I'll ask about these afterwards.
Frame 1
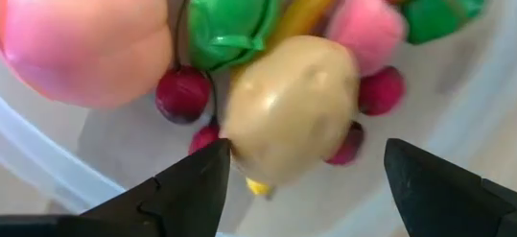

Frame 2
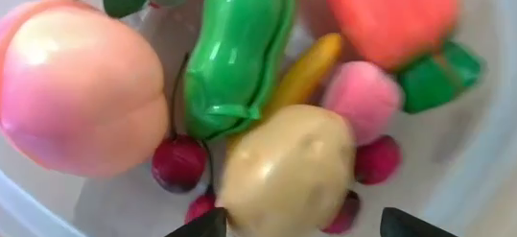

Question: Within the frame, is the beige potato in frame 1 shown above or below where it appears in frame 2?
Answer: above

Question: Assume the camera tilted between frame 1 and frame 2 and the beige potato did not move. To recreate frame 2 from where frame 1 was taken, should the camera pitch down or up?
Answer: up

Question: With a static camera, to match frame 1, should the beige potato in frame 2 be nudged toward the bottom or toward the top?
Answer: toward the top

